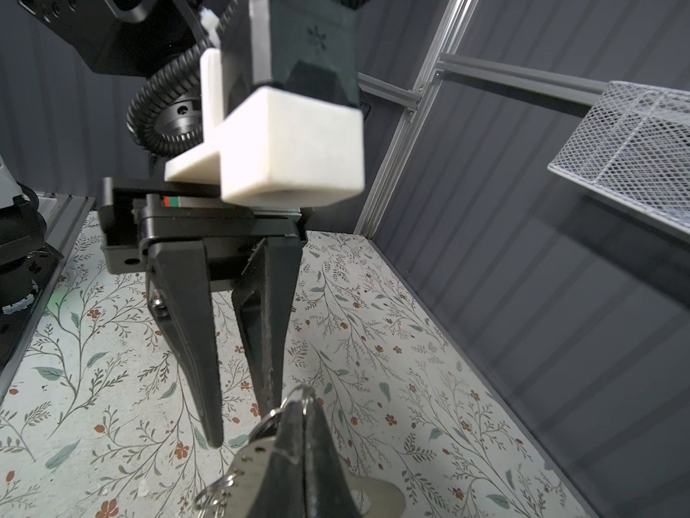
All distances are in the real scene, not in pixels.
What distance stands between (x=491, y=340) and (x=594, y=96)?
416 mm

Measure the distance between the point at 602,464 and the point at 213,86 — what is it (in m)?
0.669

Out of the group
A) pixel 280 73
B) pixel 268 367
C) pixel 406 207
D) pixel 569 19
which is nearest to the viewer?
pixel 280 73

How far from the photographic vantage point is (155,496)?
0.271 m

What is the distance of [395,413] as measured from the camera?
1.517 feet

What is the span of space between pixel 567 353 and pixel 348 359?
13.91 inches

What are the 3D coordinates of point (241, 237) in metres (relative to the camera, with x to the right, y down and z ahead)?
(-0.049, -0.010, 0.129)

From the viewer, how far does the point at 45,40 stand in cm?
42.7

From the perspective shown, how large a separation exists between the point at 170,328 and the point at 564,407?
618 millimetres

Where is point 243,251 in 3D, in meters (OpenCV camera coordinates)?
(-0.052, -0.004, 0.141)

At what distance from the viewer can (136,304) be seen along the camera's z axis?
16.53 inches

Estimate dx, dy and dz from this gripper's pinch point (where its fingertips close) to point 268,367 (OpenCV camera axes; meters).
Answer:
(-0.022, -0.001, 0.039)

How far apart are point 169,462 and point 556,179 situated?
687 mm

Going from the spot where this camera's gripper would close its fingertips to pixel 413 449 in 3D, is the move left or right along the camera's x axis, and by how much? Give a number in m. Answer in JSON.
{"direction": "right", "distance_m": 0.106}

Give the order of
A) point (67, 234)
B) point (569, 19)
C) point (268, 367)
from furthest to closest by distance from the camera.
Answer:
point (569, 19) > point (67, 234) > point (268, 367)

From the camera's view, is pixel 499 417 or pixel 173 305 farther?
pixel 499 417

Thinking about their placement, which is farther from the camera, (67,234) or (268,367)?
(67,234)

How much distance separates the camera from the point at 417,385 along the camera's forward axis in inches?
20.70

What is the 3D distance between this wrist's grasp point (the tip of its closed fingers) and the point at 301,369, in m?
0.382

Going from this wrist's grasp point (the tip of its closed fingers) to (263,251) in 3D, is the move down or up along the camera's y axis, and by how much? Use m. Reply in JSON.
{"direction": "up", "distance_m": 0.052}

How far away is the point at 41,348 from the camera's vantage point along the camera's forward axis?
32.1 centimetres

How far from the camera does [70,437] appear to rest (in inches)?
10.73

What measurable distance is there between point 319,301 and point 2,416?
18.04 inches

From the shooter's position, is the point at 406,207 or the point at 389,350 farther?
the point at 406,207

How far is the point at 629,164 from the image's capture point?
0.378 meters

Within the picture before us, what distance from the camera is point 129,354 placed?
0.361m

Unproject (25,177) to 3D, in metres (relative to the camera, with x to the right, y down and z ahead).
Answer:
(-0.665, -0.160, 0.515)
